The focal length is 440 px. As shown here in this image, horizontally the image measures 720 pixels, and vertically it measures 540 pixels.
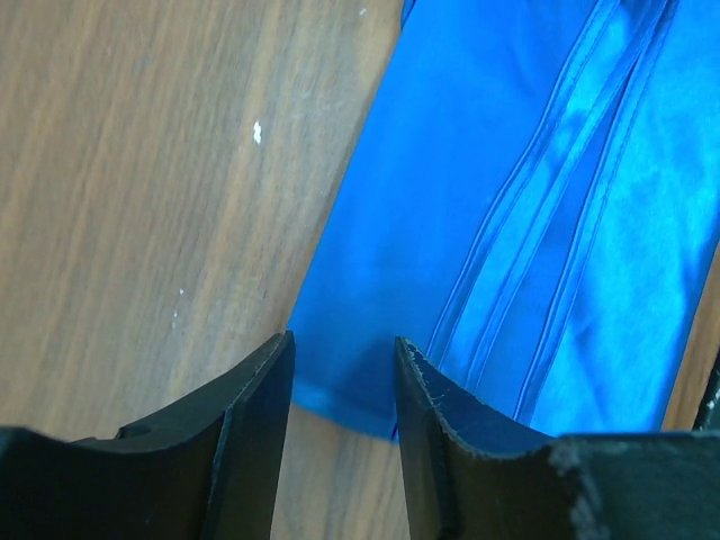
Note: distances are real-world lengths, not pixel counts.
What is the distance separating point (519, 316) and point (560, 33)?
0.121 metres

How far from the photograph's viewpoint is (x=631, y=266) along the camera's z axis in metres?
0.186

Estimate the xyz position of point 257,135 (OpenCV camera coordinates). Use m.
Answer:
(-0.046, -0.057, 0.182)

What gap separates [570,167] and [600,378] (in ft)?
0.298

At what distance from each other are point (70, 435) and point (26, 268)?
0.072 metres

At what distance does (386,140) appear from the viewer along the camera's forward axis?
0.179 m

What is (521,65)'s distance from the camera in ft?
0.597

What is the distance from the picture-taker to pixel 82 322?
18.0cm

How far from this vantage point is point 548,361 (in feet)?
0.606

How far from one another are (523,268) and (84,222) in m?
0.183

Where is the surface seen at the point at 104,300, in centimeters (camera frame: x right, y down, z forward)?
(-10.9, 1.1, 18.1)

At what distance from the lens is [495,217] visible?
182 mm

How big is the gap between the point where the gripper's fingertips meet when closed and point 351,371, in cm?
3.5

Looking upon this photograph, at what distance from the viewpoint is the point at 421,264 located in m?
0.180

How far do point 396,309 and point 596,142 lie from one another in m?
0.111

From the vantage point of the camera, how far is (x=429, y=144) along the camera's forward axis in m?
0.180

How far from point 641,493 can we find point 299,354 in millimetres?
156

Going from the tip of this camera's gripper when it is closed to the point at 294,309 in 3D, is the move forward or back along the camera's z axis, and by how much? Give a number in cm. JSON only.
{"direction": "forward", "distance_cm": 3.2}

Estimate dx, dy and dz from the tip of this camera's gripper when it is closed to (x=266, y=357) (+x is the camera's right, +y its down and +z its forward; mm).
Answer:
(-19, -2, -29)

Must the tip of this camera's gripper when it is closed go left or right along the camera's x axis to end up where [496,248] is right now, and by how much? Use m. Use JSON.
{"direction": "right", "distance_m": 0.062}

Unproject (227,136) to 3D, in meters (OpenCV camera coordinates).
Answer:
(-0.058, -0.057, 0.181)

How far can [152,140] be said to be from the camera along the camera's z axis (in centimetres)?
17.9

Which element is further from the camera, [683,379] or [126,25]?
[683,379]
